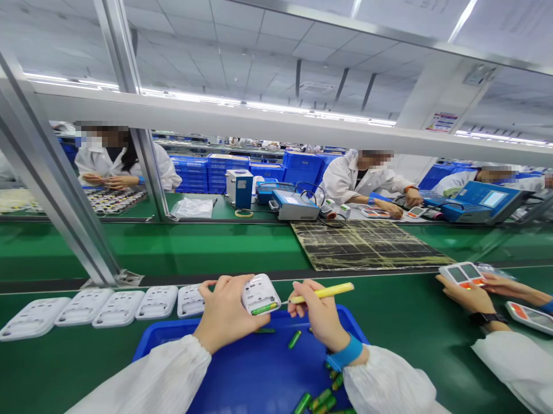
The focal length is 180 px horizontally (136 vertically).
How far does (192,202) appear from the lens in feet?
2.956

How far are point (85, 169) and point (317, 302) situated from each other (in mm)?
1453

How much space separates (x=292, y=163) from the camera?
276.6 centimetres

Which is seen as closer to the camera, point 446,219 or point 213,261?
point 213,261

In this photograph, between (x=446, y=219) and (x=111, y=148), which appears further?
(x=446, y=219)

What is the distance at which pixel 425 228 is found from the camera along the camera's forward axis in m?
1.308

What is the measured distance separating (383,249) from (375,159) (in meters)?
0.698

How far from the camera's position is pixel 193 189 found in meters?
2.974

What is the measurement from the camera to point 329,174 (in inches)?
45.95

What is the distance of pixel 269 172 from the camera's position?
2.714m

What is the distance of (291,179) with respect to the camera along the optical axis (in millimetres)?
2905

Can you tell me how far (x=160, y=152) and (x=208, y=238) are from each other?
727mm

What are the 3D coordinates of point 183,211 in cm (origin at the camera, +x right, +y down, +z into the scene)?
(-42.0, 2.8, 80.0)

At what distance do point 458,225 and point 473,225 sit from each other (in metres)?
0.104

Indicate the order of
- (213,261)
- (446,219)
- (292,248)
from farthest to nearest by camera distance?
(446,219), (213,261), (292,248)

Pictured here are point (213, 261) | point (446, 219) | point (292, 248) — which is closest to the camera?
point (292, 248)

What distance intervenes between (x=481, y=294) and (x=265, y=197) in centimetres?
83.4

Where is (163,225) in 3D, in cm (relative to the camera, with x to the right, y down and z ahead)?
(-48.1, 10.2, 74.5)

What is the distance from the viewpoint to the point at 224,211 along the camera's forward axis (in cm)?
89.3

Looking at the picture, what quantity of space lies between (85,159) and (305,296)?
1366 millimetres

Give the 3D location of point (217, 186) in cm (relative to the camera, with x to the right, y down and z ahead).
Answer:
(-96.8, -45.0, 291.5)

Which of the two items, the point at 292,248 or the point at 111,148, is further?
the point at 111,148

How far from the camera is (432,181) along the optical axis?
13.140 ft
